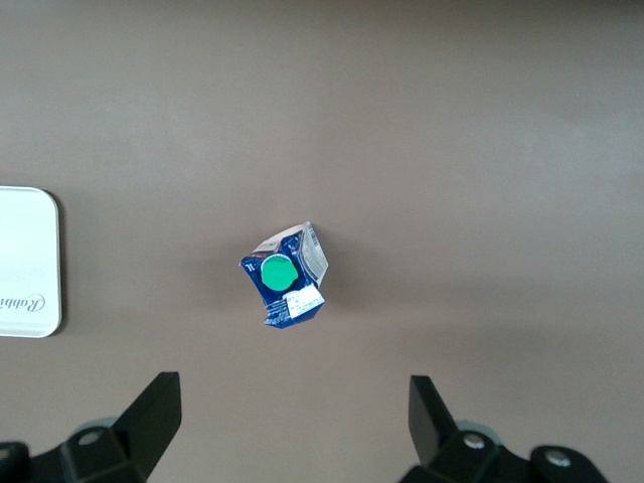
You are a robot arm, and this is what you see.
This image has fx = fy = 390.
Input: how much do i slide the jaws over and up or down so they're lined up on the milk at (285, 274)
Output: 2.7 cm to the left, 0.1 cm up
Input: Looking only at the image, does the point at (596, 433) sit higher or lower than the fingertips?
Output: lower
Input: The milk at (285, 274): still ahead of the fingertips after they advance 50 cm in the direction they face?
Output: no
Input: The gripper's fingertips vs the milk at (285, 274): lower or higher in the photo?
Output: lower
